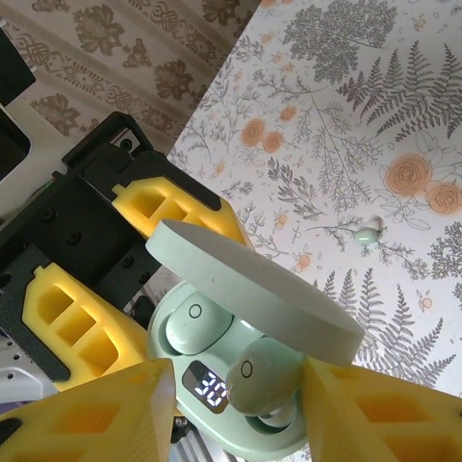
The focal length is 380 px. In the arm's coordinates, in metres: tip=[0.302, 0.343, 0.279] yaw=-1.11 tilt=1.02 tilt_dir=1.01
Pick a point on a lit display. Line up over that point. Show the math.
Lit display: at (210, 389)
Spot straight below the gripper: (239, 373)
Gap right in the picture ≈ -0.013 m
Gap up in the picture ≈ -0.005 m
Picture right, in the arm's axes = (cos(yaw), sin(yaw)) = (cos(-1.11), sin(-1.11)) = (0.445, -0.896)
Picture up, in the arm's axes = (-sin(yaw), cos(yaw)) = (0.896, 0.445)
Move = gap right × picture right + gap up × picture up = -0.013 × (0.445, -0.896) + (-0.005) × (0.896, 0.445) = (-0.010, 0.009) m
Target = tip + move = (0.302, 0.343) + (-0.010, 0.009) = (0.292, 0.352) m
Length of the move = √((-0.010)² + 0.009²) = 0.013 m
Lined up before the move (within 0.02 m)? 0.013 < 0.02, so yes
